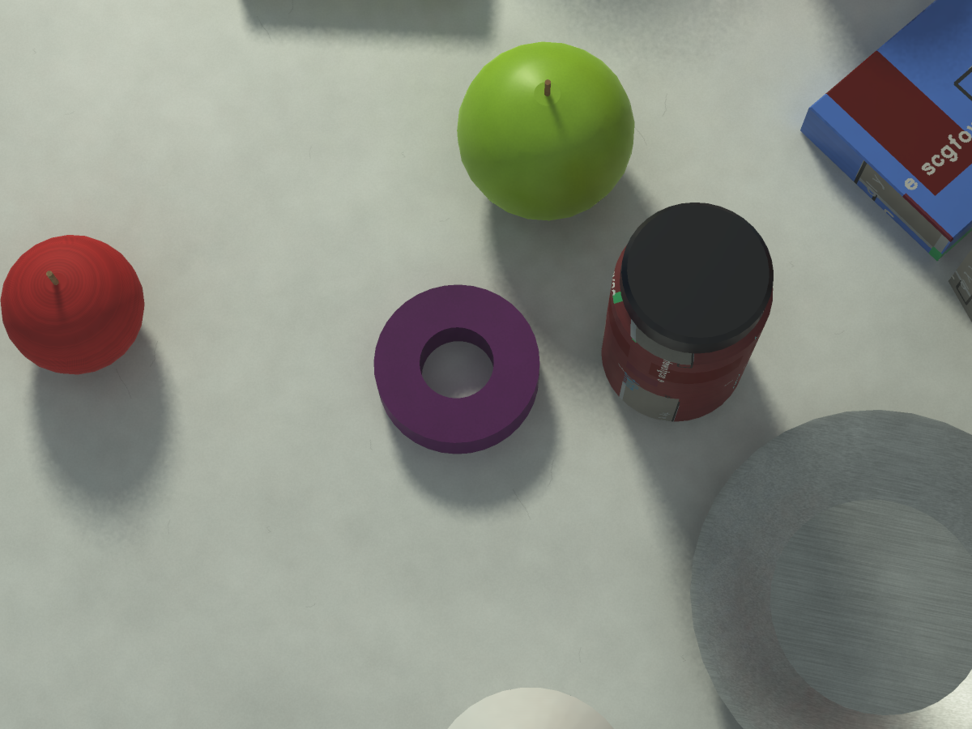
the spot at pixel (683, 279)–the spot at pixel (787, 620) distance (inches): 6
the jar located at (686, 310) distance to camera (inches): 24
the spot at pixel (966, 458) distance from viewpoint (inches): 27
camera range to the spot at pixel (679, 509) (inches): 27
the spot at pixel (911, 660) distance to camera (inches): 26
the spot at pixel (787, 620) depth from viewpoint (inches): 26
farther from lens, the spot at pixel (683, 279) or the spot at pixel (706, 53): spot at pixel (706, 53)
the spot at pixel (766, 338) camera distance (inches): 28
